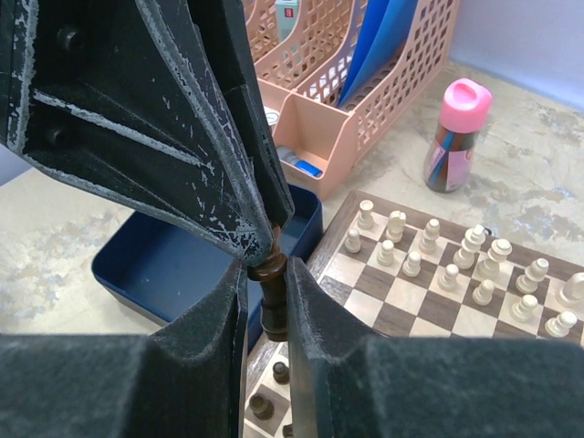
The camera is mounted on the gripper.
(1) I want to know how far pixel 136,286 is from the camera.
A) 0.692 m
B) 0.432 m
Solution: B)
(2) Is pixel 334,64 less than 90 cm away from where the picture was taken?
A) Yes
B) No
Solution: A)
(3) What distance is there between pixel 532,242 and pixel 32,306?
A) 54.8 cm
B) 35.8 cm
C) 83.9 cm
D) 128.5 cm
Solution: A)
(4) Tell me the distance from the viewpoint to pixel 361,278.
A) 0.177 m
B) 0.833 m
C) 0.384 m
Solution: C)
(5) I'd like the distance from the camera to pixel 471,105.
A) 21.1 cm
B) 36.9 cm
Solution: B)
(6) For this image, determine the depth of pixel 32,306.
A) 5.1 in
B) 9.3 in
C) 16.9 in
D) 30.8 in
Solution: C)
